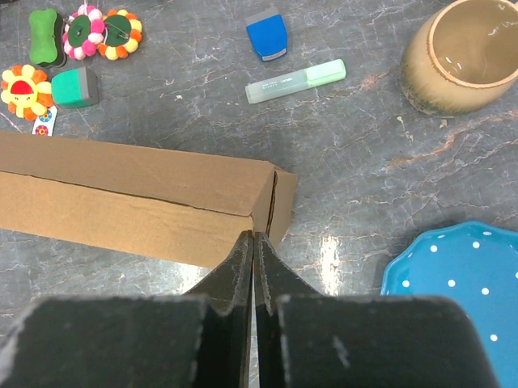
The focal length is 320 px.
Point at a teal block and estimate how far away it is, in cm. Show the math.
Pixel: (74, 86)
Opposite edges: (52, 91), (96, 85)
Size in pixels = sqrt((96 - 52)^2 + (91 - 85)^2) = 44 px
Actual size ≈ 5.6 cm
Depth = focal length * actual size / size in pixels = 320 * 5.6 / 44 = 40.7 cm
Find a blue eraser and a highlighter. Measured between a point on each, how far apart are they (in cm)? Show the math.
Blue eraser: pixel (265, 26), depth ≈ 36.7 cm
Highlighter: pixel (326, 73), depth ≈ 36.0 cm
Offset in the image plane ≈ 9.1 cm
Depth offset = 36.7 - 36.0 = 0.7 cm
Distance = sqrt(offset in the image plane^2 + depth offset^2) = sqrt(9.1^2 + 0.7^2) = 9.1 cm
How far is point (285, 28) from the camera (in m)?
0.365
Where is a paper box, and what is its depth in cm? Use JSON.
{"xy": [160, 204], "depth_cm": 16.3}
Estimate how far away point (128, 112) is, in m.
0.404
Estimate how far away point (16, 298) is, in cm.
40.4
